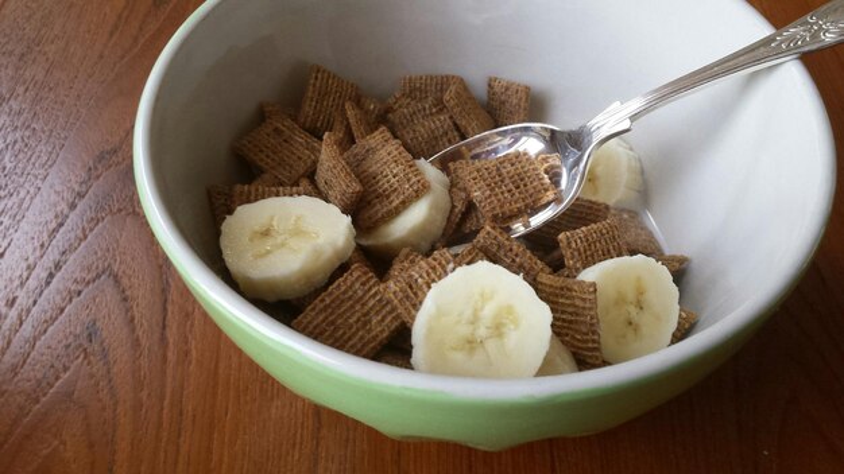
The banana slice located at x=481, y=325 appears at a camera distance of twenty-seven centimetres.
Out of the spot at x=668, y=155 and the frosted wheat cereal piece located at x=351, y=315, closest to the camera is the frosted wheat cereal piece located at x=351, y=315.
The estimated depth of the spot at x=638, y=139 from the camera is thirty-three centimetres.
